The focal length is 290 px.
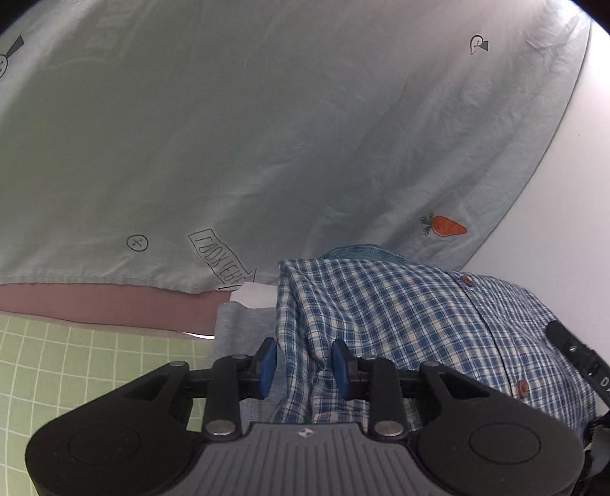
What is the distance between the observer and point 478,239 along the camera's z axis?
0.38 meters

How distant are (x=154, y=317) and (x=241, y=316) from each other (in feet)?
0.52

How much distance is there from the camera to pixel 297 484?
45 millimetres

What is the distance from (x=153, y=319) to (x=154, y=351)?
4.5cm

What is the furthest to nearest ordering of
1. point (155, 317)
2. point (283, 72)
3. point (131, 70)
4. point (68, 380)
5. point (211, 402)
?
point (155, 317)
point (68, 380)
point (283, 72)
point (131, 70)
point (211, 402)

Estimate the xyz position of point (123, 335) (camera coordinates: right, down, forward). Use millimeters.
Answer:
(-254, 76, 338)

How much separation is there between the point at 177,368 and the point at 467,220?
42.6 cm

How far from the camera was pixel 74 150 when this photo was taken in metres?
0.19

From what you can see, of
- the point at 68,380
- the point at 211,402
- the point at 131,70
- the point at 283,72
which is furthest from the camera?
the point at 68,380

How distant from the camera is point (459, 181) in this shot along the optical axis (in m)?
0.35

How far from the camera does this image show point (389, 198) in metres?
0.35

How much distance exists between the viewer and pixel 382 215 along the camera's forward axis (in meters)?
0.37

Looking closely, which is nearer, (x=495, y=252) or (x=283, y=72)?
(x=283, y=72)

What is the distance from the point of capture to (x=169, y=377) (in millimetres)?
83

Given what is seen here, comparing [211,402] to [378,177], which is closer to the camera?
[211,402]

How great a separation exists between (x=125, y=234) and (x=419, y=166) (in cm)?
37.5

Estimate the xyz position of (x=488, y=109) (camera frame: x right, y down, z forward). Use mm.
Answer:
(245, -230, 276)

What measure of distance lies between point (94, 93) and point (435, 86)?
35.1 cm

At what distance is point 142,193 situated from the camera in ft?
0.84

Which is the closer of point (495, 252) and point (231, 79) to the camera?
point (231, 79)

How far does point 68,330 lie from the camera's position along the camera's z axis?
0.954 ft

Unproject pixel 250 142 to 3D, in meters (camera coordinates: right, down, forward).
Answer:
(-0.053, -0.133, 0.250)

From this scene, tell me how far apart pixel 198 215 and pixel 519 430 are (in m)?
0.32
